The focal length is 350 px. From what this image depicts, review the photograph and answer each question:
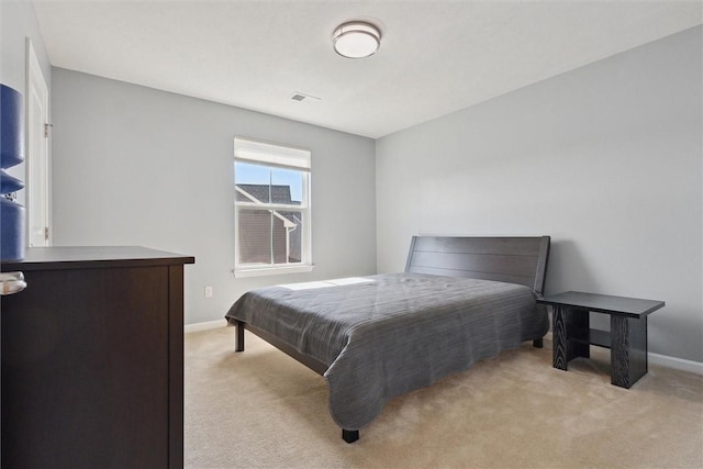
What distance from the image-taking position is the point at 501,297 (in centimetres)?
270

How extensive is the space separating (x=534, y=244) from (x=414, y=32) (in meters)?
2.15

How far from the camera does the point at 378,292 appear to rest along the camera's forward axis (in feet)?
8.92

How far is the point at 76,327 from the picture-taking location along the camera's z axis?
0.82m

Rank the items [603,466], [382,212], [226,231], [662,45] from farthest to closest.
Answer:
[382,212] → [226,231] → [662,45] → [603,466]

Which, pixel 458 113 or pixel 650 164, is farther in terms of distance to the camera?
pixel 458 113

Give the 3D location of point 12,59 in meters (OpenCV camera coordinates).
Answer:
(-1.63, -0.84, 1.67)

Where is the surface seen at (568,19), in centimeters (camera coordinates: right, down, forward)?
(145, -144, 232)

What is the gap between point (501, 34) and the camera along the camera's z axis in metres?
2.48

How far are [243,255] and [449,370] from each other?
267 centimetres

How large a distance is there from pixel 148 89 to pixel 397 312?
3146 mm

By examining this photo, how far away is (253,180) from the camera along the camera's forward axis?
160 inches

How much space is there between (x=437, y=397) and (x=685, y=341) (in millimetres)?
1947

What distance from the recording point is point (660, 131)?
8.61 feet

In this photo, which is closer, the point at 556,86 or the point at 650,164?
the point at 650,164

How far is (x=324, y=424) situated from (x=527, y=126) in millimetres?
3210

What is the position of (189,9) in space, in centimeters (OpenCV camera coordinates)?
(-102, -141, 218)

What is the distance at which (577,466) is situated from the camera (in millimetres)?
1480

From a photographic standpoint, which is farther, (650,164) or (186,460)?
(650,164)

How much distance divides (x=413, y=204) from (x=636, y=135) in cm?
238

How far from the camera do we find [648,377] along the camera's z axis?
2.41 meters

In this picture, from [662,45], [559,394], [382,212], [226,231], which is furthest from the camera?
[382,212]

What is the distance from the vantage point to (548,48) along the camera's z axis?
270 centimetres
